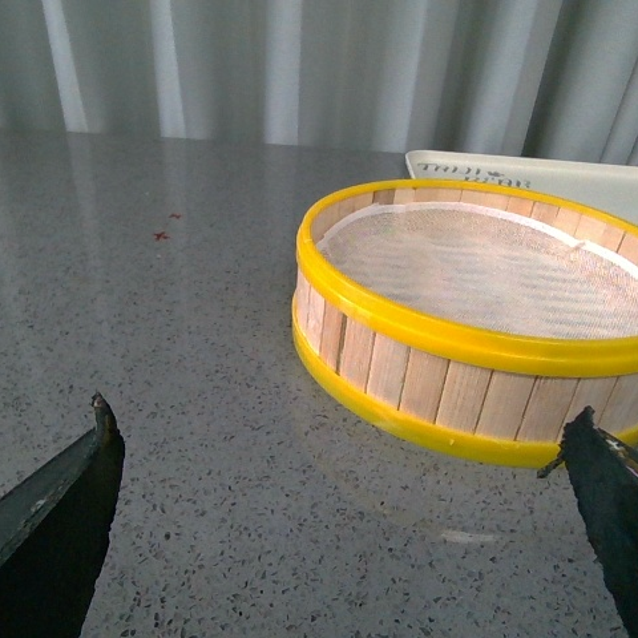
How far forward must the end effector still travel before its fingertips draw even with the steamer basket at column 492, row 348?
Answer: Approx. 4 in.
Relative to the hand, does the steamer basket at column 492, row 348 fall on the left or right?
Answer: Right, I think.
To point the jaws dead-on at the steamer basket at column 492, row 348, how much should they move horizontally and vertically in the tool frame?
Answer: Move the gripper 3 in to the right and 2 in down.
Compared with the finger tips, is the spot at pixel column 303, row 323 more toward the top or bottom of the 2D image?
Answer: The spot at pixel column 303, row 323 is nearer the top of the 2D image than the finger tips.
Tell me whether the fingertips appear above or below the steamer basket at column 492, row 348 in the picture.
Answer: The fingertips appear below the steamer basket at column 492, row 348 in the picture.
